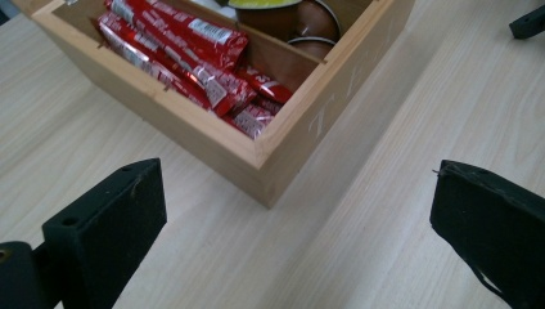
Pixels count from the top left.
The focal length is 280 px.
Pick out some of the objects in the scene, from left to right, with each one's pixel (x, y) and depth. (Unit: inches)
- black plastic part: [97, 242]; 2.8 in
- red stick packet: [122, 39]; 7.9 in
- red stick packet: [220, 46]; 7.4 in
- red stick packet: [253, 119]; 7.5 in
- red stick packet: [262, 84]; 8.0 in
- wooden box: [264, 166]; 5.9 in

